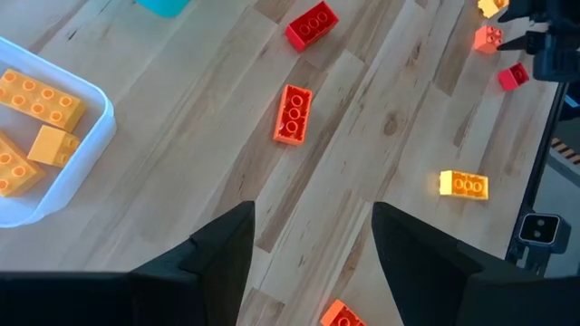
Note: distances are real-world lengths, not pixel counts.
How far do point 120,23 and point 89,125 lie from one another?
0.12 meters

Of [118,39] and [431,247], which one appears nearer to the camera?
[431,247]

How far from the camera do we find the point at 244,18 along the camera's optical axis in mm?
363

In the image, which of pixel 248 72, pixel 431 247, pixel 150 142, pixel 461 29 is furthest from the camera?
pixel 461 29

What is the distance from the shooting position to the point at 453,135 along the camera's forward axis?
0.43m

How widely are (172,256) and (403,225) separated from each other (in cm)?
6.2

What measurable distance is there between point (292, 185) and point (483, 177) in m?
0.27

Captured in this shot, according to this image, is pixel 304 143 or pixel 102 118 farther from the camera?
pixel 304 143

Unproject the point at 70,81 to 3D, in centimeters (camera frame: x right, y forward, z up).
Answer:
(-19.4, 25.5, 7.4)

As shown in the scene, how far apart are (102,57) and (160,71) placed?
0.193 feet

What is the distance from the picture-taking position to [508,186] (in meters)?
0.45

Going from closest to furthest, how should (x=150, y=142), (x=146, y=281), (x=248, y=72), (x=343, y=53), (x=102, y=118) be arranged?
1. (x=146, y=281)
2. (x=102, y=118)
3. (x=150, y=142)
4. (x=248, y=72)
5. (x=343, y=53)

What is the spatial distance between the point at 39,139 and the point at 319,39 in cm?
32.4

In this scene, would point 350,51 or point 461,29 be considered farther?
point 461,29

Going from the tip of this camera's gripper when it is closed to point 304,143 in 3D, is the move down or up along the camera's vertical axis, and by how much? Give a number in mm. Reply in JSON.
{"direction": "up", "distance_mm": 46}

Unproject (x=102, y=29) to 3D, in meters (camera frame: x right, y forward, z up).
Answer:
(-0.204, 0.314, 0.148)

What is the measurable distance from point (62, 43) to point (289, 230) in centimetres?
31.4

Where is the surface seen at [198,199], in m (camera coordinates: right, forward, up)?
(-0.101, 0.318, -0.037)

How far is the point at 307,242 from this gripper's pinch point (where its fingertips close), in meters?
0.25

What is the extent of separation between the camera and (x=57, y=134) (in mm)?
260

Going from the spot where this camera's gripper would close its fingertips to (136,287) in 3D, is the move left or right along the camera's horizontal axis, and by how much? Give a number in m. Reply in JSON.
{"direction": "left", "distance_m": 0.029}

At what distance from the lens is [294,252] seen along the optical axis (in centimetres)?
34.0

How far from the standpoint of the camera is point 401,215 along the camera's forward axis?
94mm

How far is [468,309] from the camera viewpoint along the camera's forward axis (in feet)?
0.19

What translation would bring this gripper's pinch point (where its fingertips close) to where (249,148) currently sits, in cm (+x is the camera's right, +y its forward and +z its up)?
(-5.9, 23.3, 4.0)

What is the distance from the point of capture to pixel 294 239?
1.124 ft

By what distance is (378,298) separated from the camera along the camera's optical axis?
0.36 meters
